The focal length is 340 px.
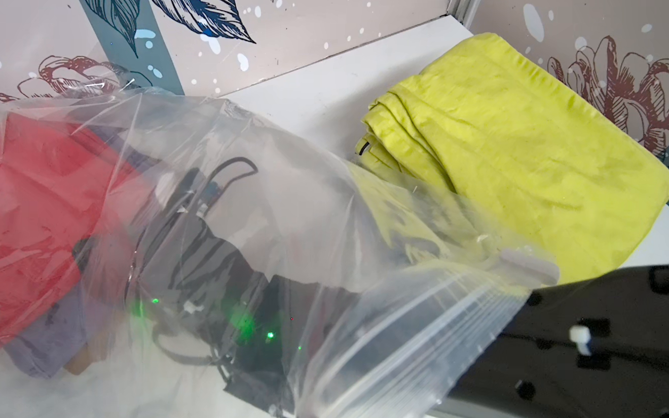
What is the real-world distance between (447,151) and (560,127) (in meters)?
0.145

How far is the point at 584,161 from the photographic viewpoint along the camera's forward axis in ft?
1.299

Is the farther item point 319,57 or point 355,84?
point 319,57

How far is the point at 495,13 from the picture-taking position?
720 millimetres

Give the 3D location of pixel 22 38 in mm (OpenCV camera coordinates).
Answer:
(-403, -206, 413)

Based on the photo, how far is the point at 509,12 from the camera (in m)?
0.698

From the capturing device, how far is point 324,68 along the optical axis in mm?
633

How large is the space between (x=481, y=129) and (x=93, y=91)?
0.544 metres

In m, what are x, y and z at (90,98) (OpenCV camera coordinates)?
(-0.375, -0.158, 0.496)

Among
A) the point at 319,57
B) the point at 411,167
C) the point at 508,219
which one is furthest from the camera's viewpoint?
the point at 319,57

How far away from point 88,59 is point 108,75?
3.2 centimetres

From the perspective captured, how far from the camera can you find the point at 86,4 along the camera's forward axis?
432mm

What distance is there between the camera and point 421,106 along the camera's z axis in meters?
0.395

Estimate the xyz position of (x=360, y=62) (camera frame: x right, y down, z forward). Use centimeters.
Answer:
(4.1, -24.4, 64.7)

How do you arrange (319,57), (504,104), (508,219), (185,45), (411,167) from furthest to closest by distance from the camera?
(319,57) > (185,45) > (504,104) > (411,167) > (508,219)

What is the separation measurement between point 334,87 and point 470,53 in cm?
23.2

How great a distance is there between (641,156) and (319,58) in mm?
502

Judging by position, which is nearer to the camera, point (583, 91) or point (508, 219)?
point (508, 219)

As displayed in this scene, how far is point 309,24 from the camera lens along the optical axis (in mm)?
631

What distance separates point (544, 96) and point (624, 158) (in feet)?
0.332

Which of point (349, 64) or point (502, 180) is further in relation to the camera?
point (349, 64)

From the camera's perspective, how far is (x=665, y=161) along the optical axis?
571 mm

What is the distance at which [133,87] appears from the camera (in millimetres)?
527
